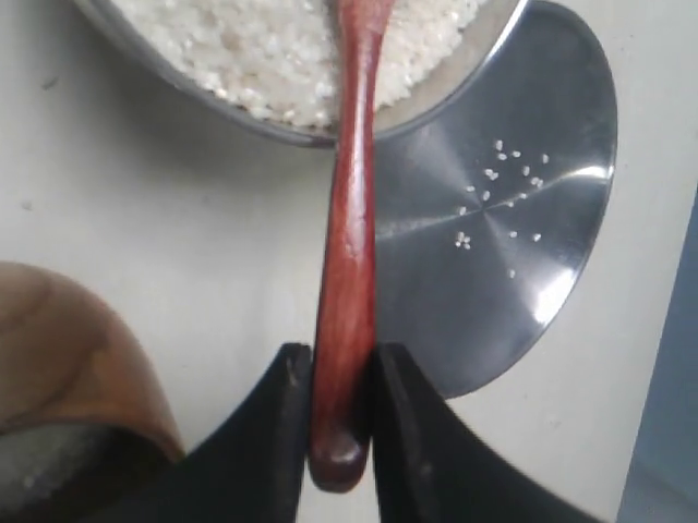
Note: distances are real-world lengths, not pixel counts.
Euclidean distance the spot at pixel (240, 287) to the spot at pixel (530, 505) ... 6.1 inches
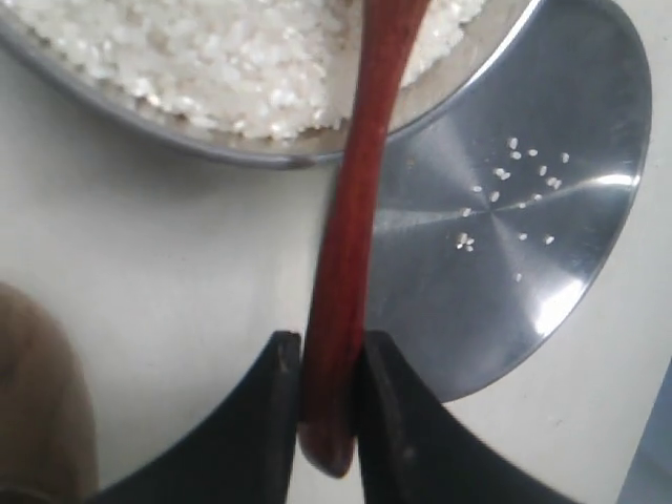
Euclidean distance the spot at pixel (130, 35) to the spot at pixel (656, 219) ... 14.8 inches
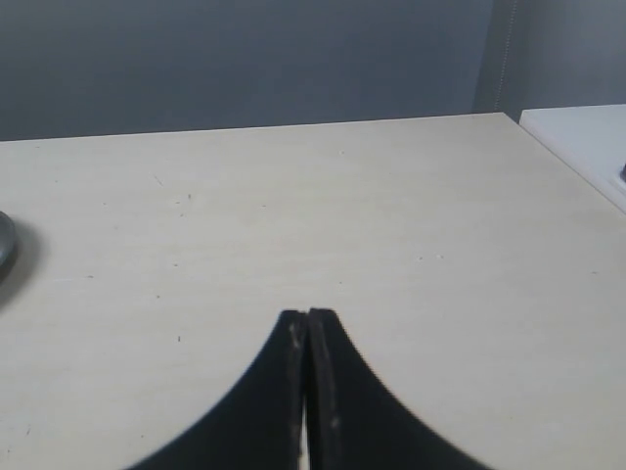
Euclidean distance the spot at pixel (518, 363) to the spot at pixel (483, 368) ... 1.0 inches
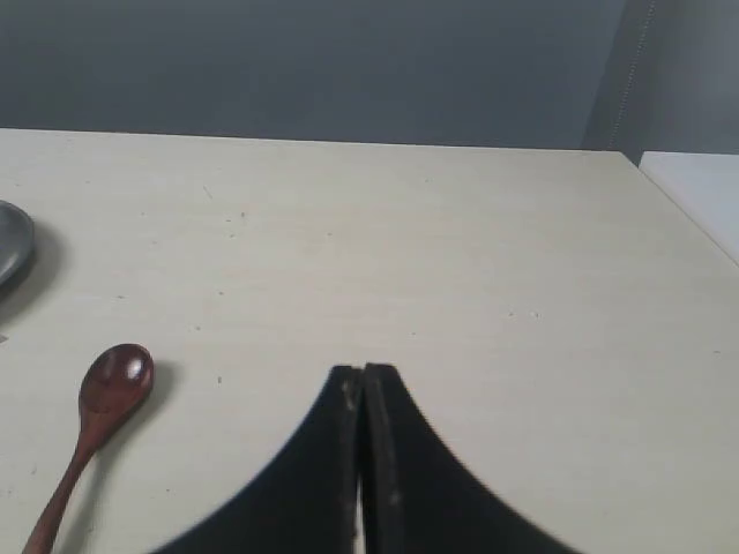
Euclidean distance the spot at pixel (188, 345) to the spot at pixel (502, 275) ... 10.0 inches
